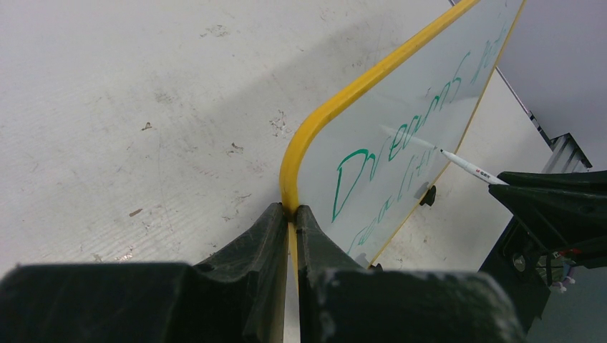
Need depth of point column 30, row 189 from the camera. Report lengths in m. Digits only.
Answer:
0.271
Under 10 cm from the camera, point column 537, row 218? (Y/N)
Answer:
N
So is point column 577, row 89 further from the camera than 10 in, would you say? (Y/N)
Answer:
Y
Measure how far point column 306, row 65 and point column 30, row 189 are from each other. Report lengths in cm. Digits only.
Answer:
34.3
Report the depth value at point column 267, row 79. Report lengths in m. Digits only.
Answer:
0.405
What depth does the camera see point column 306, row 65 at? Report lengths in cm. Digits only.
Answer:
43.9
